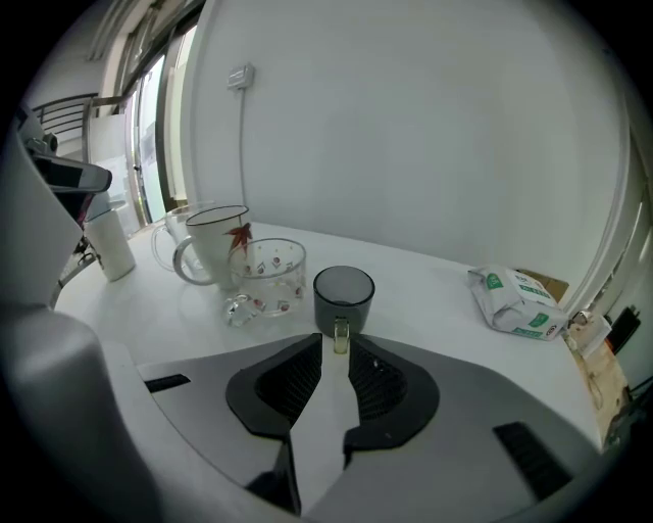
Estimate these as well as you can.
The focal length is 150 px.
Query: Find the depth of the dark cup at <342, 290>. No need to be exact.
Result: The distance between the camera and the dark cup at <342, 290> comes out to 14 centimeters.
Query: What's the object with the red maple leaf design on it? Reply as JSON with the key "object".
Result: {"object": "mug"}
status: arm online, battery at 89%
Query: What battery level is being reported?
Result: The battery is at 89%.
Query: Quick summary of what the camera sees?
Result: A gripper with black jaws is over a white table holding several cups and a white-and-green soft packet, with a plain white wall behind.
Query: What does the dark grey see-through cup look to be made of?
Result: Tinted glass or clear plastic
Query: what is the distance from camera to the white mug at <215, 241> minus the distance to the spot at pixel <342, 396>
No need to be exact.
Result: The white mug at <215, 241> is farther from the camera than the spot at pixel <342, 396> by 4 centimeters.
